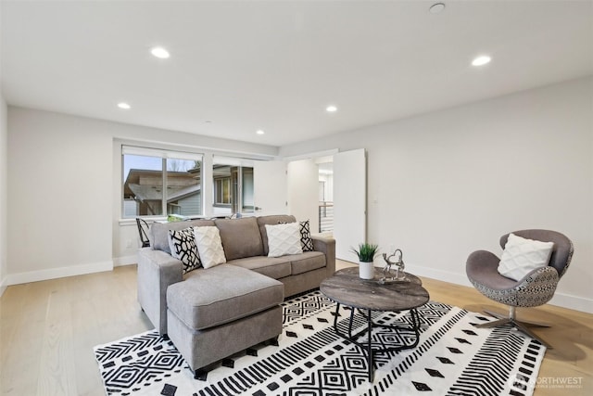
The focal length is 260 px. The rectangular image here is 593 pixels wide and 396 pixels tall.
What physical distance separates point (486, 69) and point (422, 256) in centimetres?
256

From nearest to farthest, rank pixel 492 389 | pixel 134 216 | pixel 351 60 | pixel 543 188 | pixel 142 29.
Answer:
pixel 492 389, pixel 142 29, pixel 351 60, pixel 543 188, pixel 134 216

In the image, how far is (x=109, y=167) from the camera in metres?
4.28

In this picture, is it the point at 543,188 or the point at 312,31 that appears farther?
the point at 543,188

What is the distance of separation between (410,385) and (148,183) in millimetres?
5167

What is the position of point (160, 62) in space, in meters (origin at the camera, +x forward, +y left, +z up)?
(2.41, 1.24, 1.24)

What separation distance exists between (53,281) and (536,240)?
5938 millimetres

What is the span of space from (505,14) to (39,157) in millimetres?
5478

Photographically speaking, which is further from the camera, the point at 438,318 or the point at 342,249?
the point at 342,249

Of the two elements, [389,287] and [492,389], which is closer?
[492,389]

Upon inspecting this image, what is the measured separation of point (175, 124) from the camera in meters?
4.47

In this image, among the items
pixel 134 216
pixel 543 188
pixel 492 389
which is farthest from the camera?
pixel 134 216

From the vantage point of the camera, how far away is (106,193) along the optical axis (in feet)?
13.9

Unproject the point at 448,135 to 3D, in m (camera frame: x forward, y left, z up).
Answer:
(3.70, -2.14, 0.87)

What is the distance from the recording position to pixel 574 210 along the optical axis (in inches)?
110

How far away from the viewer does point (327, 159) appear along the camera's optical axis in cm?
685

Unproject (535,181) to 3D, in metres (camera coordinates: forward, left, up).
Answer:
(3.03, -2.74, 0.19)

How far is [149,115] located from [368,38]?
3357mm

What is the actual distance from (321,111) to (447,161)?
192cm

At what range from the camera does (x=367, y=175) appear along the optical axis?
15.3 ft

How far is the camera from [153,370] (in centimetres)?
180

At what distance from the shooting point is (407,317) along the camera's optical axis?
2.56 metres

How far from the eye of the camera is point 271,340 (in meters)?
2.15
